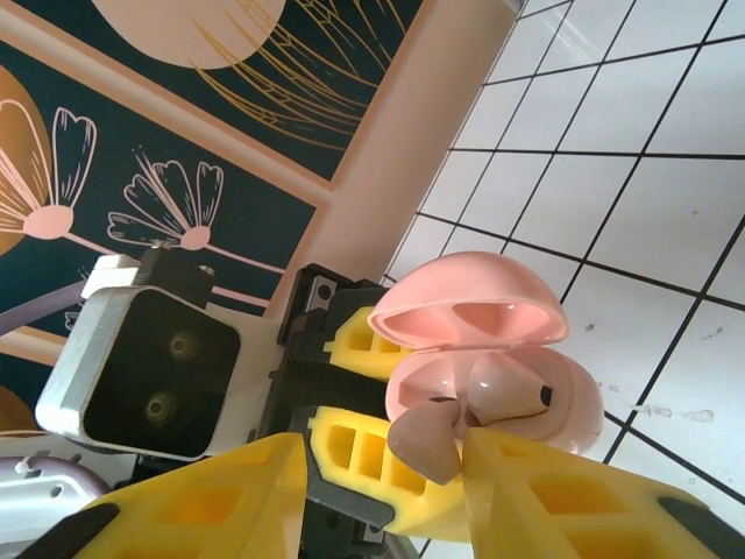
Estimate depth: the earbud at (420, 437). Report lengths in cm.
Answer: 8.9 cm
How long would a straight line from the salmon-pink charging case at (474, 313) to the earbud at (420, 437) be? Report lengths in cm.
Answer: 2.9 cm
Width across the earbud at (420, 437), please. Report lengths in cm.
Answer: 1.3 cm
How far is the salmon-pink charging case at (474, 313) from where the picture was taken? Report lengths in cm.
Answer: 10.1 cm
